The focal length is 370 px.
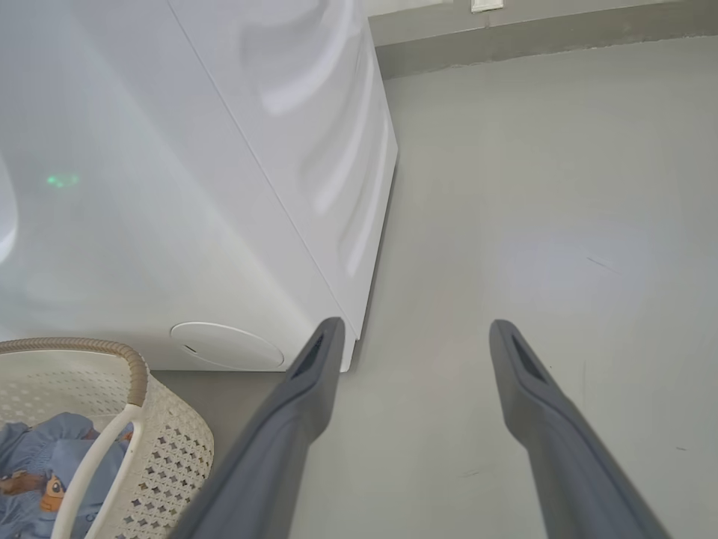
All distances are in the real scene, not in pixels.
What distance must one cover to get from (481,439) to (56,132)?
346 mm

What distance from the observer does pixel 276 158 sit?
25.9cm

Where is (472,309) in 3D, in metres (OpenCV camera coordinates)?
(0.122, 0.044, 0.387)

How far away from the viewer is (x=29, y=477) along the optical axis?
1.116 ft

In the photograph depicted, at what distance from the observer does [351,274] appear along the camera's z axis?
1.248ft

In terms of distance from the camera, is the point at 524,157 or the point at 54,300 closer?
the point at 54,300

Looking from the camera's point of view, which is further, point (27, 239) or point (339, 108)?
point (339, 108)

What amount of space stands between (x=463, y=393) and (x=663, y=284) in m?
0.230

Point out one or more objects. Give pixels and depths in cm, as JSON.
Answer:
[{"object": "big white washing machine", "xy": [150, 188], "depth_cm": 20.9}]

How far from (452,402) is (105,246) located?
0.297 metres

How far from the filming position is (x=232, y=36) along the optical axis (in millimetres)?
218

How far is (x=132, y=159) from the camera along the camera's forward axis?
195 millimetres

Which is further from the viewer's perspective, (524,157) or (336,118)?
(524,157)

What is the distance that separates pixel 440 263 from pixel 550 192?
179 millimetres

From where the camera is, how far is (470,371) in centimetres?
34.5

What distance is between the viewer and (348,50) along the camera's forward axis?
1.300 ft

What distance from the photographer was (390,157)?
0.559 m

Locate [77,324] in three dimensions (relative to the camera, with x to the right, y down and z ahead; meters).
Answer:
(-0.265, 0.052, 0.375)
